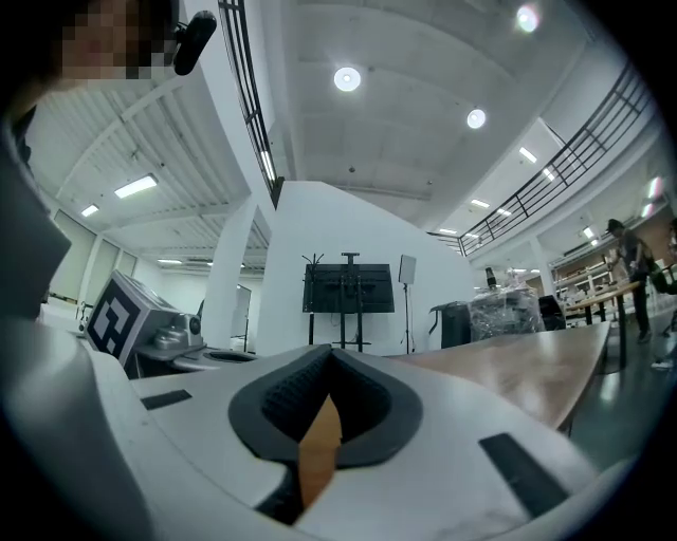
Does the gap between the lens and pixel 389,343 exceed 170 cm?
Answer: Yes.
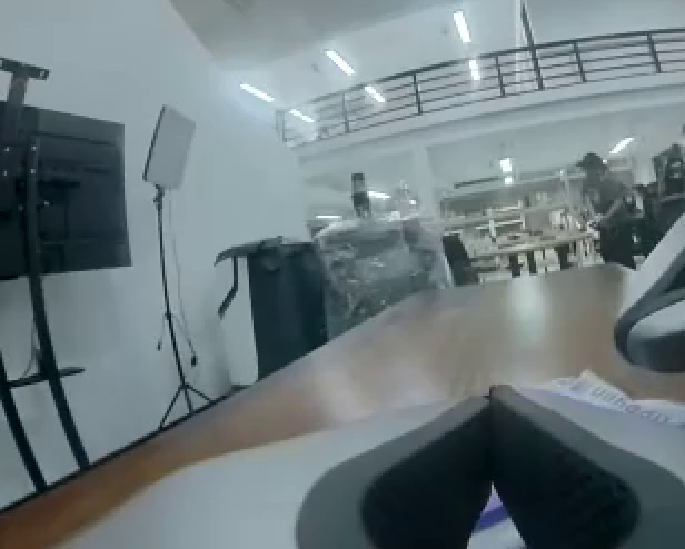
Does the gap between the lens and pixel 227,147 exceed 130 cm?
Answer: Yes.
